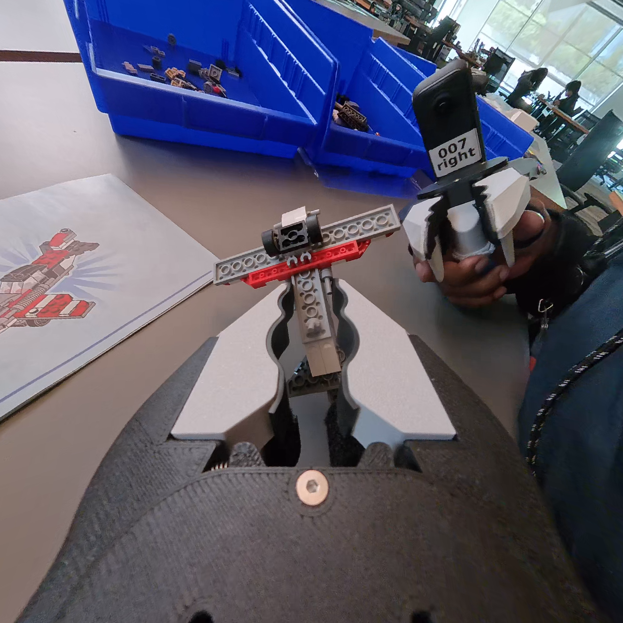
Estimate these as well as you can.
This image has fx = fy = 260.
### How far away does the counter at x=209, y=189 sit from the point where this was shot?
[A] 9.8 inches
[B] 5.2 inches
A

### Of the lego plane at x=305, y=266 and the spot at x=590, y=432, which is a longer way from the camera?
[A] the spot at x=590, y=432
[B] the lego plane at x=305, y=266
A

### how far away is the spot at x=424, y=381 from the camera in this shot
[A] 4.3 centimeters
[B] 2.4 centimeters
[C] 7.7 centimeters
C

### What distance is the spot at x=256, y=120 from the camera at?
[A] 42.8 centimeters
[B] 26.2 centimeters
B

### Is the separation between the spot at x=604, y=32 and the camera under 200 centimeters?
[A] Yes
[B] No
B

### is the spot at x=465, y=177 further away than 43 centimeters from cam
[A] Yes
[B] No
B

